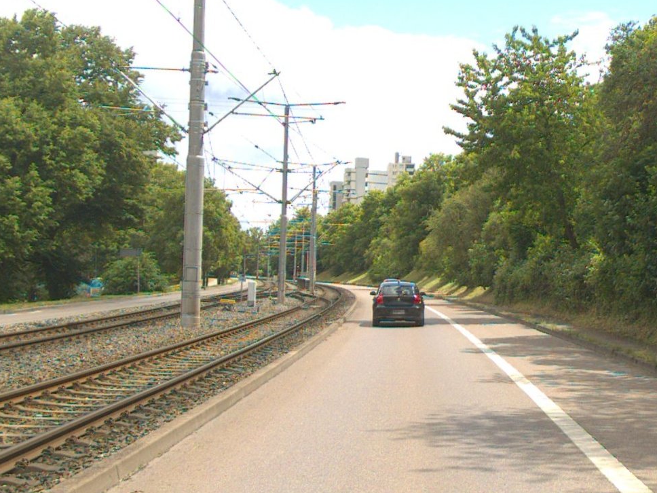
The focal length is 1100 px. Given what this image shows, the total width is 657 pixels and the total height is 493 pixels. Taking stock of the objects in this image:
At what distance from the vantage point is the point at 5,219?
164ft

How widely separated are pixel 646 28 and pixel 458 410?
8.96m

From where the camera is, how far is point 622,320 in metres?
30.5

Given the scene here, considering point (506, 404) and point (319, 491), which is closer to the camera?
point (319, 491)

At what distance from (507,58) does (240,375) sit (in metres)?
28.4

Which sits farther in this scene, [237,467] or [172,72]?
[172,72]

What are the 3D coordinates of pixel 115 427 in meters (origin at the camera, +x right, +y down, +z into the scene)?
(-2.25, 1.84, 11.96)

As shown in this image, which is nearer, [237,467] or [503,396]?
[237,467]

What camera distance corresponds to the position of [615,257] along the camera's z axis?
96.1ft

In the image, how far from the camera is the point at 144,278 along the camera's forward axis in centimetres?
8217

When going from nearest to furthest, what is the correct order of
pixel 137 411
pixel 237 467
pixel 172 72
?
pixel 237 467
pixel 137 411
pixel 172 72

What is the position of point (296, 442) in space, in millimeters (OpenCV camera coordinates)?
(-299, 1793, 10607)

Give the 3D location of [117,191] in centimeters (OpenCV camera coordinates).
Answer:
(-1177, -290, 6361)

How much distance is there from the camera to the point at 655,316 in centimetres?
2590

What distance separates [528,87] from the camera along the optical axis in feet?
135

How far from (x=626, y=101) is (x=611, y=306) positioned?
8.99m

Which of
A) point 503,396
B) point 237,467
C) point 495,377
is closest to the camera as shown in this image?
point 237,467

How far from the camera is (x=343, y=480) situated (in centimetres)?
846

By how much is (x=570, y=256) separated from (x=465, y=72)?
797cm

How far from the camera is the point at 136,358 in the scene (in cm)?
1944

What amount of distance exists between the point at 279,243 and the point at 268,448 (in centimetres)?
5228

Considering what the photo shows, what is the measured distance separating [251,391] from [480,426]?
4.14 meters

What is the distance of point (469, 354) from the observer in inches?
901
